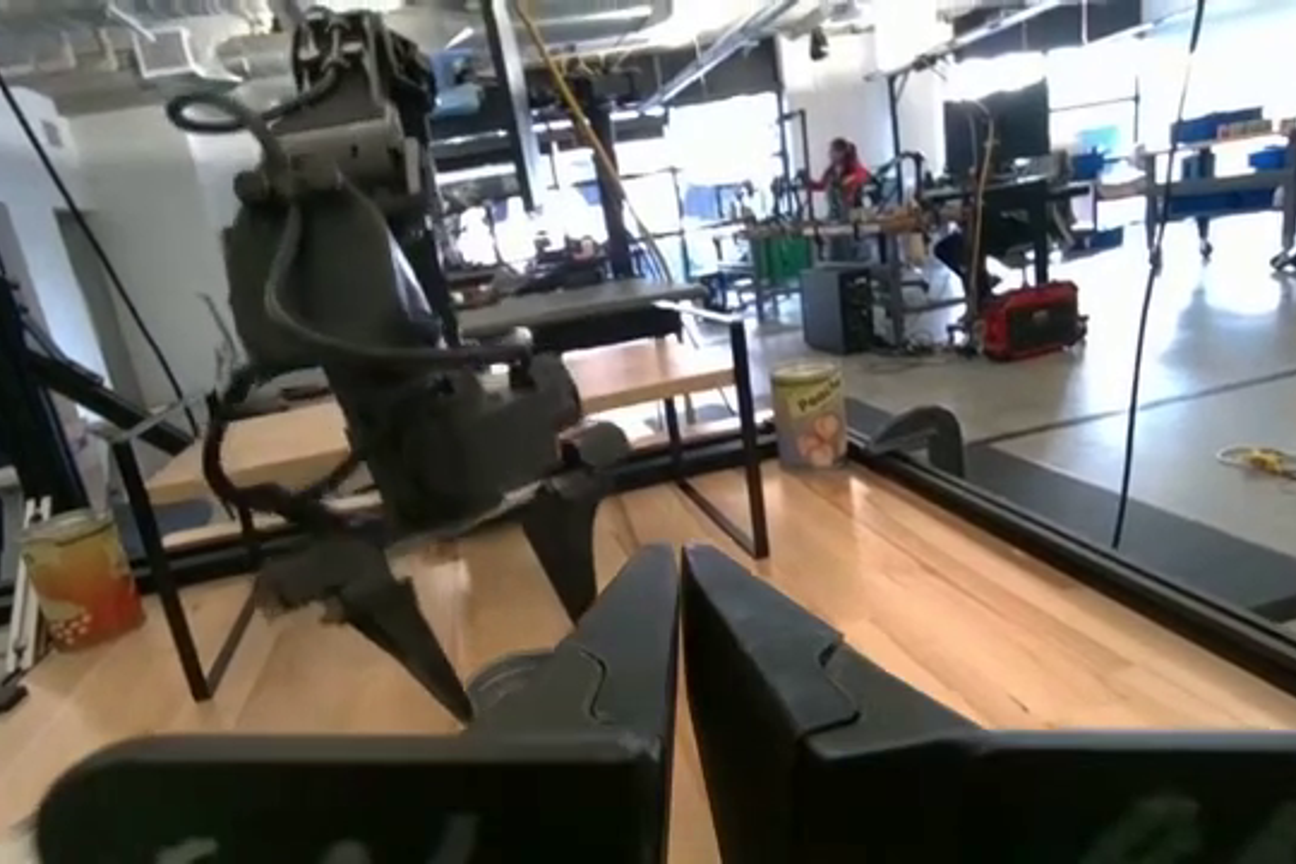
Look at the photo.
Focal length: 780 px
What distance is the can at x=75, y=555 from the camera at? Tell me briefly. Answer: The can at x=75, y=555 sits 604 millimeters from the camera.
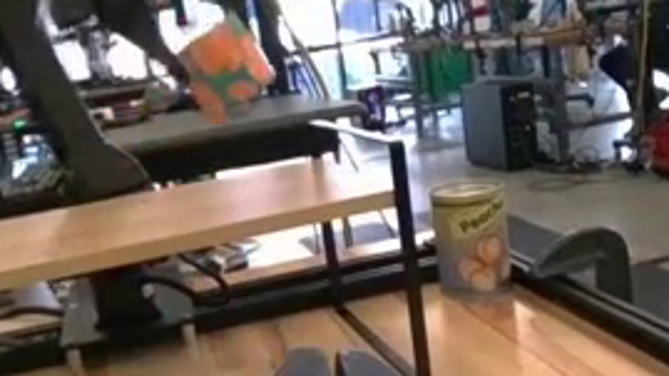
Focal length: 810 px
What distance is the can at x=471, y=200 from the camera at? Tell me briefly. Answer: The can at x=471, y=200 sits 719 millimeters from the camera.
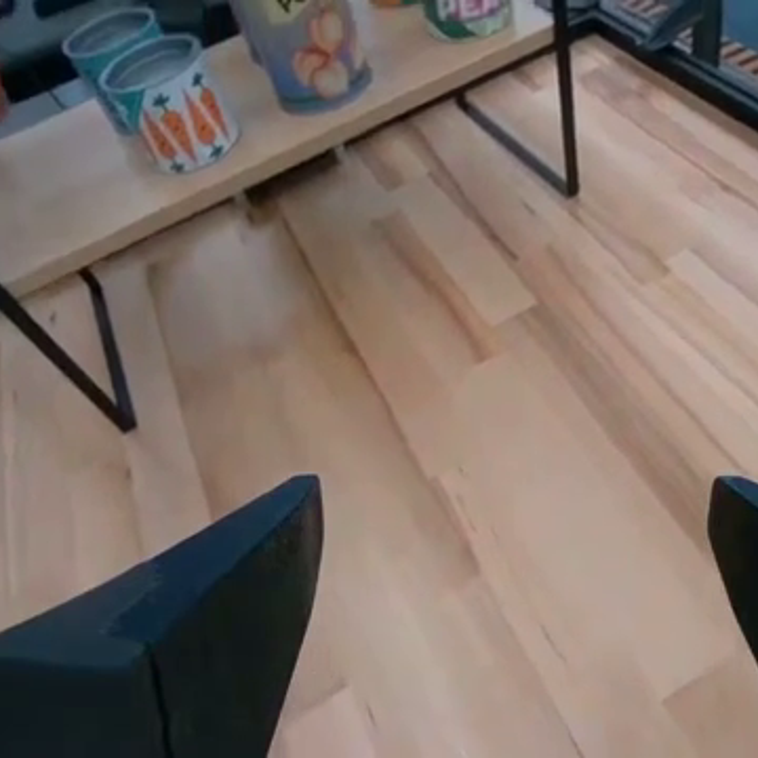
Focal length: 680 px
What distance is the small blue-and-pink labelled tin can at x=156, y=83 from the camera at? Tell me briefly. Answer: The small blue-and-pink labelled tin can at x=156, y=83 sits 399 millimeters from the camera.
